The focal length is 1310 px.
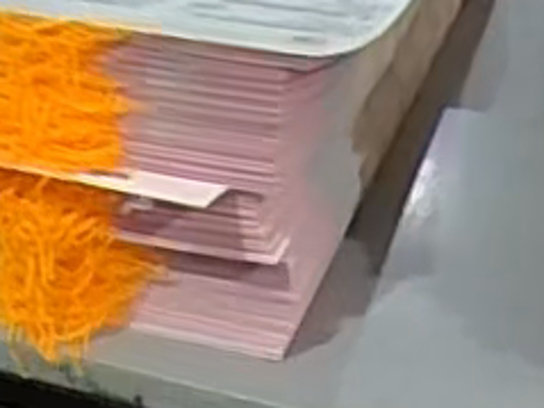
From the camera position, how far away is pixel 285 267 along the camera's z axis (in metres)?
0.623

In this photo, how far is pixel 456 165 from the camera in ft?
2.853

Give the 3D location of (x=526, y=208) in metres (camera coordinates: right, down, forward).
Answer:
(0.169, 0.004, 0.891)

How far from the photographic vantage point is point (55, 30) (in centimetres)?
59.5

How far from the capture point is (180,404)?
0.647 meters

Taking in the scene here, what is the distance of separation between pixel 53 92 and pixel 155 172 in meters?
0.060

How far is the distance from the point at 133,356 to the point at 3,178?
0.110 meters

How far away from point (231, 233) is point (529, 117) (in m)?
0.351

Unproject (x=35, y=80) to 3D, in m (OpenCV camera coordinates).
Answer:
(-0.109, -0.057, 0.606)

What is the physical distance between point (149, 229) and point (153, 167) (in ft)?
0.118

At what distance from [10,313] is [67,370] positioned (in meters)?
0.042

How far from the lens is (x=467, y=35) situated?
101.8 cm

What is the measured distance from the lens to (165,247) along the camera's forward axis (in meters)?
0.628

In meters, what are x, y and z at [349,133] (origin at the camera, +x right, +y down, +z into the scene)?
(0.043, -0.039, 0.736)

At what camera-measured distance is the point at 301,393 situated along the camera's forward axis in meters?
0.629

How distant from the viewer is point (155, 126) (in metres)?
0.604

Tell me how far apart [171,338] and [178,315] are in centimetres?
1.3

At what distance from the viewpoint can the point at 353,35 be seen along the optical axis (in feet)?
2.418
